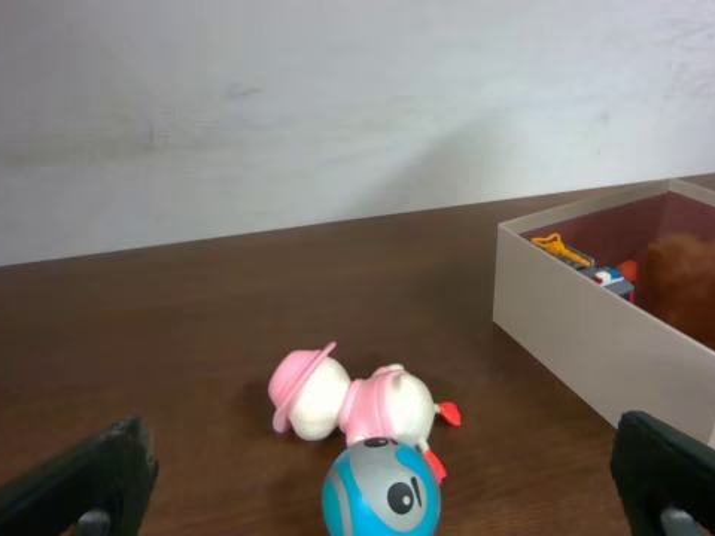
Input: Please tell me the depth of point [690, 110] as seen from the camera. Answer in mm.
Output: 628 millimetres.
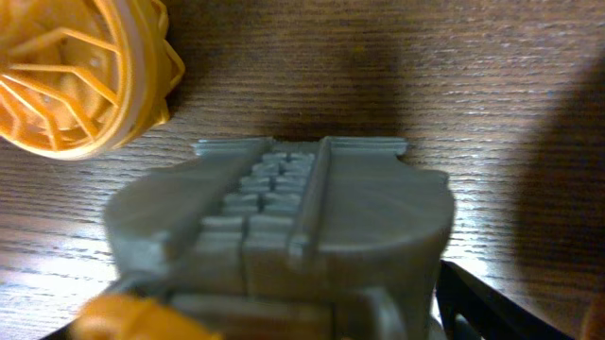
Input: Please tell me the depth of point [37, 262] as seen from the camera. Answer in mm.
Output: 126 millimetres.
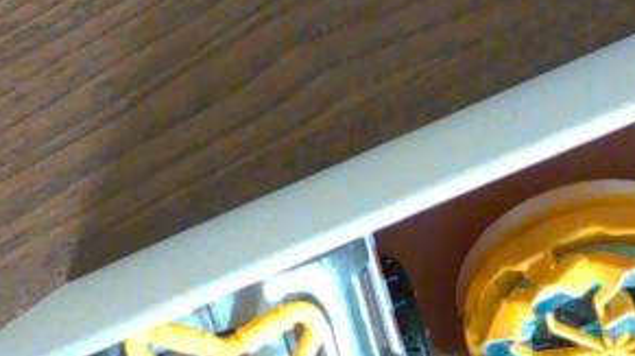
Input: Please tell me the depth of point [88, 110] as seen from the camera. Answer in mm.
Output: 162 millimetres.
